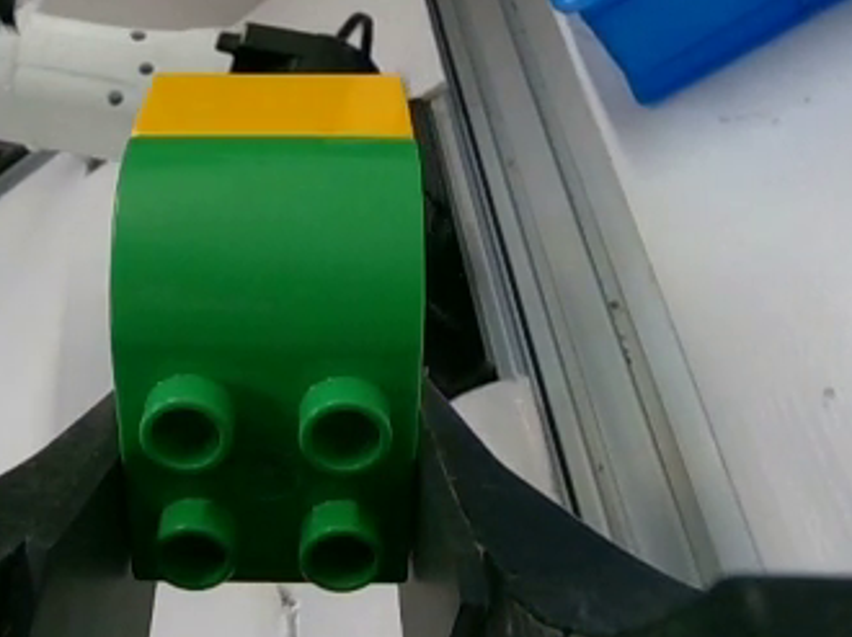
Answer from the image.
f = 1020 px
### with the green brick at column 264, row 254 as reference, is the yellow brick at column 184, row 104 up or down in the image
up

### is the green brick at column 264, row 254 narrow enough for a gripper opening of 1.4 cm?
no

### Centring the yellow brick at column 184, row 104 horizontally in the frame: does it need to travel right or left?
right

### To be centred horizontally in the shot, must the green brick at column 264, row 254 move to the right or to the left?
right

